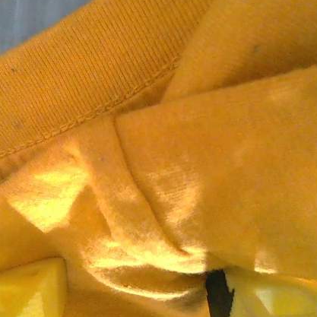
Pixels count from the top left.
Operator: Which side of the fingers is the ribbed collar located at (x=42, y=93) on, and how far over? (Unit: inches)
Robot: 0.9 in left
